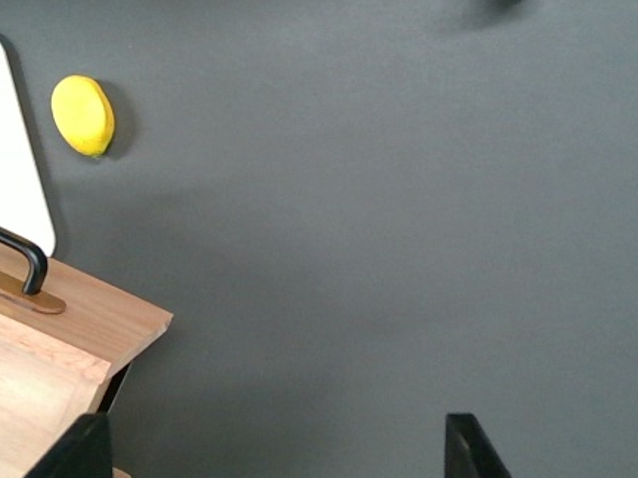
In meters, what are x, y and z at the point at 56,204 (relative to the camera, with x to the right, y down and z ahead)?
(-0.291, -0.039, 0.624)

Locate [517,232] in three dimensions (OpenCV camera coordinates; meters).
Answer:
(0.222, -0.008, 0.639)

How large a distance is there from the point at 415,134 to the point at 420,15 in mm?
127

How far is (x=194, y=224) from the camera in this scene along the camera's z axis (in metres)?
0.630

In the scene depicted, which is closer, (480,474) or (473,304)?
(480,474)

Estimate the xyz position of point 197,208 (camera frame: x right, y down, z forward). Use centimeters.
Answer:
(-13.5, -3.4, 62.8)

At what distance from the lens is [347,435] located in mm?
666

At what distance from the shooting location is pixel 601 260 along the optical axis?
64.5 cm

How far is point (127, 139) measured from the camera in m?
0.617

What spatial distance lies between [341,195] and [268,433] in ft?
0.948

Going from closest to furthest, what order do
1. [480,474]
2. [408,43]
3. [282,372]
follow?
[480,474] → [408,43] → [282,372]

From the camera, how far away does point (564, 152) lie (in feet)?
2.061

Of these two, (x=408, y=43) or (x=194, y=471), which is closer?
(x=408, y=43)

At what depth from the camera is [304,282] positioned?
25.24 inches

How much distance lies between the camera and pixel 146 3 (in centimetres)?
59.9

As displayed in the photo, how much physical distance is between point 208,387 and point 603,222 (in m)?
0.484

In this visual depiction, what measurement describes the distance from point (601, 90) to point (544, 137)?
0.080 meters

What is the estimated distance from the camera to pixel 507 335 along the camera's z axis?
654 millimetres

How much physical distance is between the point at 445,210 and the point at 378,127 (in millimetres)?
117

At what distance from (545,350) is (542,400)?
0.060 metres

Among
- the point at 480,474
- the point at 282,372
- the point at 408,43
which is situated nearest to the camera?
the point at 480,474

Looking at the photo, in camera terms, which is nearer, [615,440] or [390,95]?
[390,95]

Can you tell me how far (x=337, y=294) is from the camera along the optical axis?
644 mm
